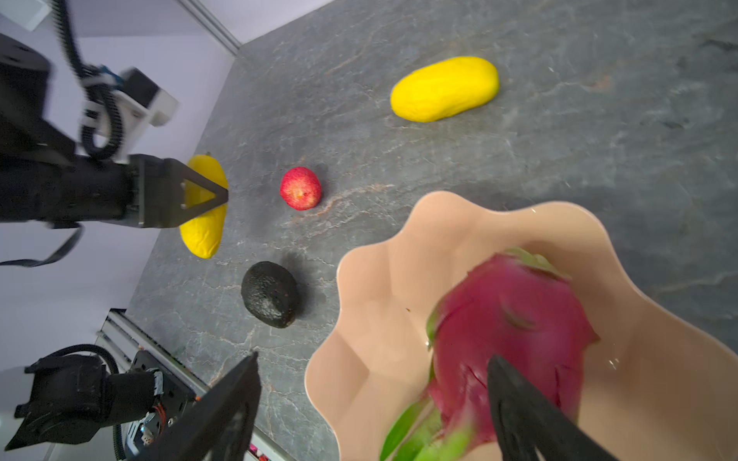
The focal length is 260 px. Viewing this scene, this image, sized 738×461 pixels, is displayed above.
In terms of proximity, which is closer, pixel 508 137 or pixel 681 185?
pixel 681 185

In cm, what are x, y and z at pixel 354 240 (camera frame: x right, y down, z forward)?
(-1.7, 1.1, 32.8)

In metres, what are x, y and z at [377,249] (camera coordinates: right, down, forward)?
(0.009, 0.016, 0.242)

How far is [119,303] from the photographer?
0.64 meters

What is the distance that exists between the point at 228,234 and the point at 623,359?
0.52m

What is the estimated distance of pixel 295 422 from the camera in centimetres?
29.6

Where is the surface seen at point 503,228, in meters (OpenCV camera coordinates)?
(0.105, -0.001, 0.203)

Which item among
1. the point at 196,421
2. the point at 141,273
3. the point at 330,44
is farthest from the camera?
the point at 141,273

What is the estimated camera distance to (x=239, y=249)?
44.5 cm

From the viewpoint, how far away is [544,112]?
0.26m

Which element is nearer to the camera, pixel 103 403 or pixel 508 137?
pixel 508 137

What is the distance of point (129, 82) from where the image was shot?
252 millimetres

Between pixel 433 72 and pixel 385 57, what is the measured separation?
0.16 metres

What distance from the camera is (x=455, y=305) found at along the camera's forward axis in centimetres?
16.8

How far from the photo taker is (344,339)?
0.791 feet

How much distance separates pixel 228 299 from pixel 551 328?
431 millimetres

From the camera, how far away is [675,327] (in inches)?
5.27

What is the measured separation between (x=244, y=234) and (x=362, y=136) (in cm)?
25.5

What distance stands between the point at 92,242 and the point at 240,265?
434 mm

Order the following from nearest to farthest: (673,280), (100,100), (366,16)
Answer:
(673,280)
(100,100)
(366,16)

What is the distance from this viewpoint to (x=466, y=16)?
1.132ft

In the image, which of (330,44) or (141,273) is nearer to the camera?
(330,44)

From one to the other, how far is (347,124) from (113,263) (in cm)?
64.6
